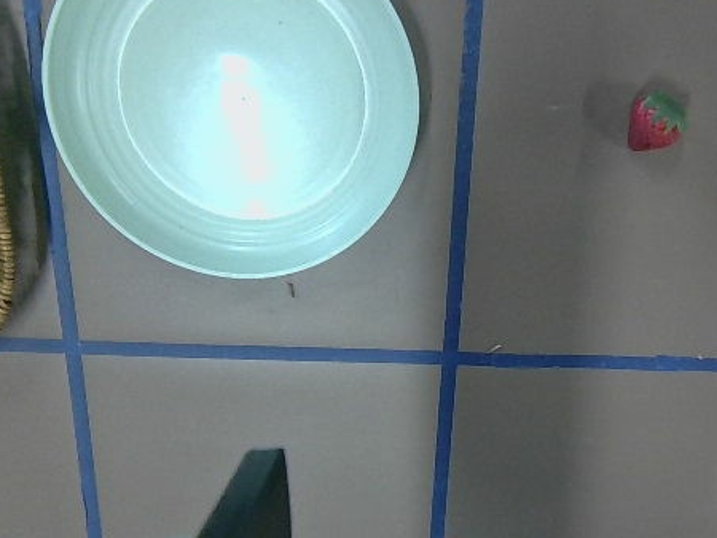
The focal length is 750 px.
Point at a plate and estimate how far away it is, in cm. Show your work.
Position in the image: (230, 70)
Edges: (45, 90), (418, 90)
Span in pixels = 418 - 45 = 373 px
Actual span ~ 19.5 cm
Depth = focal length * actual span / span in pixels = 750 * 19.5 / 373 = 39.2 cm
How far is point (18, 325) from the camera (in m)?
0.458
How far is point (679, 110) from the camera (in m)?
0.422
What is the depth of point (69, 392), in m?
0.476
